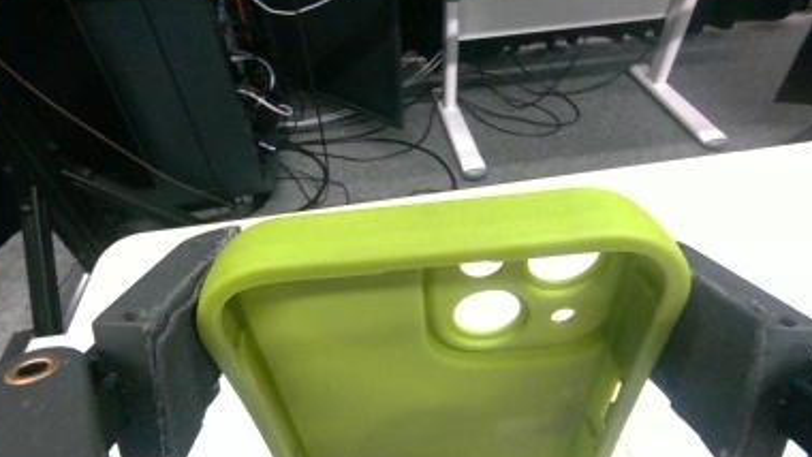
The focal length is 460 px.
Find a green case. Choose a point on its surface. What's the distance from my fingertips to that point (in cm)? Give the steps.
Where the fingertips would meet: at (429, 251), depth ~ 11.2 cm
Green case: at (392, 391), depth ~ 8.7 cm
Forward = object depth - fingertip depth = 8.7 - 11.2 = -2.5 cm
Right of the fingertips ~ -0.9 cm
Down from the fingertips ~ 2.5 cm
Distance = sqrt(forward**2 + right**2 + down**2) = sqrt((-2.5)**2 + (-0.9)**2 + 2.5**2) = 3.6 cm
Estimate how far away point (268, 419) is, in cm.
8.1
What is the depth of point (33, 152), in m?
0.875
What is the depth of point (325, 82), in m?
1.434
